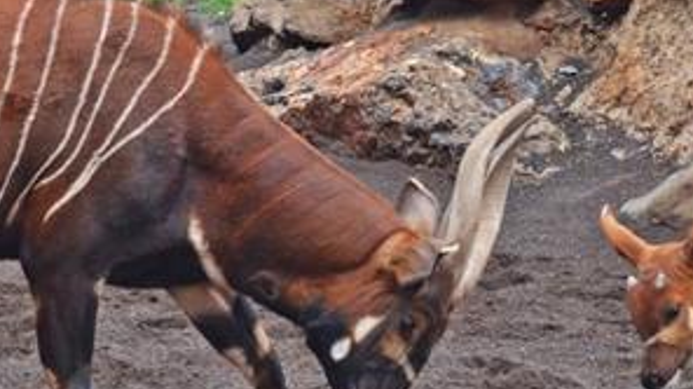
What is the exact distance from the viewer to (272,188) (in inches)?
213

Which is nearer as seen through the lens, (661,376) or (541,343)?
(661,376)

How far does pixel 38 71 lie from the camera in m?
5.26

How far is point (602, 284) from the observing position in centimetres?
831

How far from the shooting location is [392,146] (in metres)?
9.91

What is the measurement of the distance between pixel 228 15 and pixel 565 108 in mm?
5007

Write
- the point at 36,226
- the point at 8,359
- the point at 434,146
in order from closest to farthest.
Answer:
the point at 36,226
the point at 8,359
the point at 434,146

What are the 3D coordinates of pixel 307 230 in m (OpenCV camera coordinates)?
(-0.11, 0.10, 5.42)

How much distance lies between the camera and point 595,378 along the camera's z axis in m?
6.89

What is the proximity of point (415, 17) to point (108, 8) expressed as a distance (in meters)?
5.50

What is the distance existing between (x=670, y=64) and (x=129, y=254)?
514 centimetres

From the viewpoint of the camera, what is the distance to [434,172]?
977 centimetres

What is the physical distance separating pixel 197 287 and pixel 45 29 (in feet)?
2.88

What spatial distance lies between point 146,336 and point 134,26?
2.48 metres

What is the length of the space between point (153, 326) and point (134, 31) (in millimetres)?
2618

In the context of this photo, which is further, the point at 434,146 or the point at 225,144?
the point at 434,146

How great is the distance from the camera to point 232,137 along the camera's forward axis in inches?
213

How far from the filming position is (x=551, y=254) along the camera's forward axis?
878 cm

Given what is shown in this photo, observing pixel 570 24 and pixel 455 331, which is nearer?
pixel 455 331

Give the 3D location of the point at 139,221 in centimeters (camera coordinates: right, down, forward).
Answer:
(-54, 7, 523)

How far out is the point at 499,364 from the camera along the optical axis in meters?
7.01

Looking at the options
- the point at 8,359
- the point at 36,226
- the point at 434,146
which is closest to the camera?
the point at 36,226

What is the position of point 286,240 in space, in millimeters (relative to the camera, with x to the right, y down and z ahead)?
(-162, 124, 5397)
